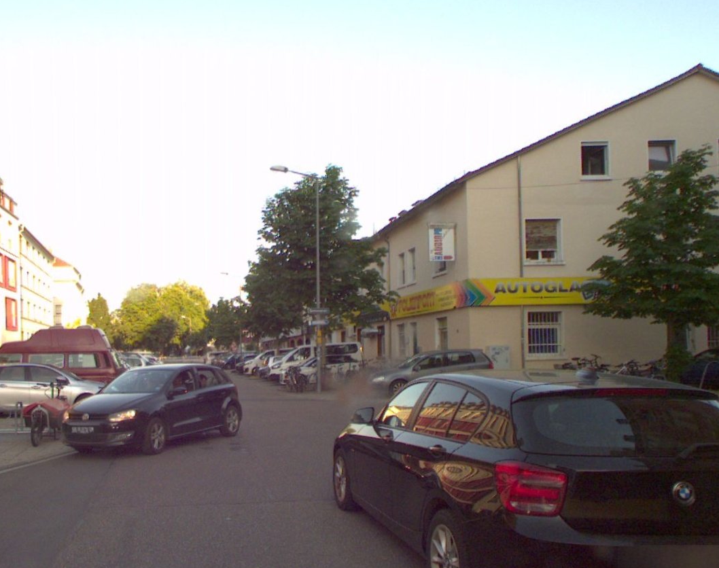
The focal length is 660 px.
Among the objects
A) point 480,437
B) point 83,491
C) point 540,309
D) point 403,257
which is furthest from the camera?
point 403,257

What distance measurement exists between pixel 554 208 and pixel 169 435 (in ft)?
69.5

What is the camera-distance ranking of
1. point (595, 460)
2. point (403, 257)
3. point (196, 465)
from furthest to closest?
point (403, 257) > point (196, 465) > point (595, 460)

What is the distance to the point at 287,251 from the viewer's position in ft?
91.9

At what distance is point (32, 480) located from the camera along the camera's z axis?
7.56 metres

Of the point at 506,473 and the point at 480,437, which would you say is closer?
the point at 506,473

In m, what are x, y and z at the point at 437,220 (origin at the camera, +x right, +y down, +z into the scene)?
(2.93, -2.58, 30.39)

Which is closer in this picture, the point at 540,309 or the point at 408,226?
the point at 540,309

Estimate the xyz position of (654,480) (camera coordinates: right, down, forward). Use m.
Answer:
(1.42, 0.99, 3.71)

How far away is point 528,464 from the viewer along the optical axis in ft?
12.3

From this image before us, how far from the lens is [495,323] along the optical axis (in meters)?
27.1

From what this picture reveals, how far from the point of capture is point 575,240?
28.2 metres

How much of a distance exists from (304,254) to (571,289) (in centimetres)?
1017

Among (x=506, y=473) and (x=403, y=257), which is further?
(x=403, y=257)

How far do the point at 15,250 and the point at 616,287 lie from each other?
162ft

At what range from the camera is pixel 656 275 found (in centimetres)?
2436

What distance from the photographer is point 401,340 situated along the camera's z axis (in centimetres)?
3543

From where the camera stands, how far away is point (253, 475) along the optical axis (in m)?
8.02

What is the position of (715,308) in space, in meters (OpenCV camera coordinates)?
(10.60, 0.93, 24.16)

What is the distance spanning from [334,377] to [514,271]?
7852 mm

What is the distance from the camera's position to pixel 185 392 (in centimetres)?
1065

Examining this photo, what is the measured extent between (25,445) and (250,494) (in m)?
5.87

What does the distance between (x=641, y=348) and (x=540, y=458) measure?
26560 millimetres
